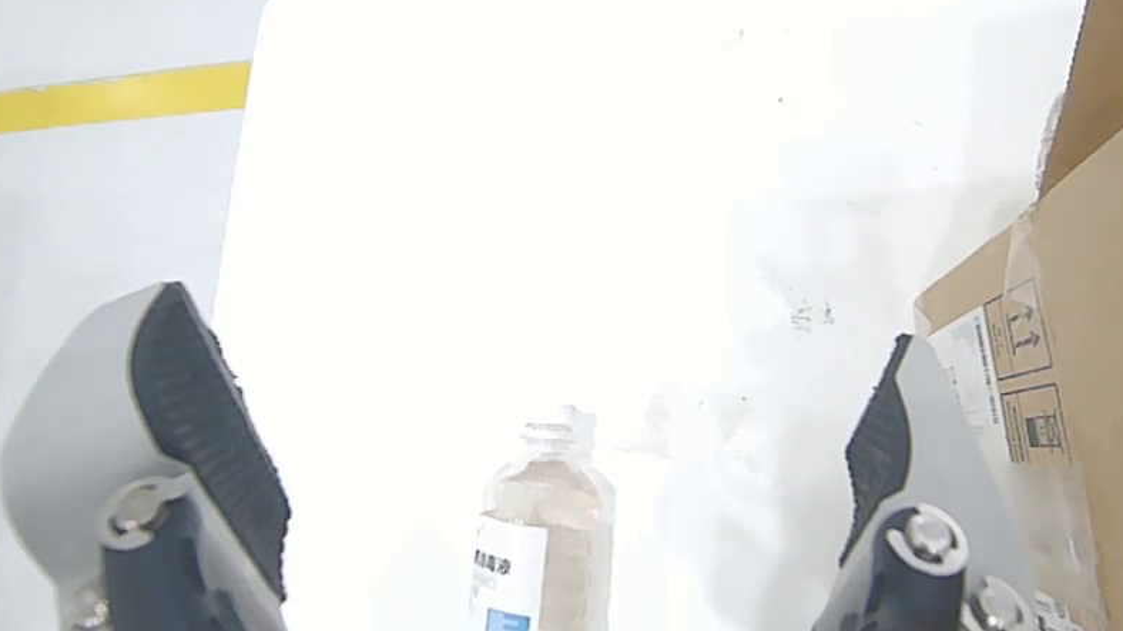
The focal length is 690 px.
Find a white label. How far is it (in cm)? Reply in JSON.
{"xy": [506, 554], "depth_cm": 35.3}
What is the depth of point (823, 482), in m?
0.38
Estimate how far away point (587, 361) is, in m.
0.43
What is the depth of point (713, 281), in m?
0.42
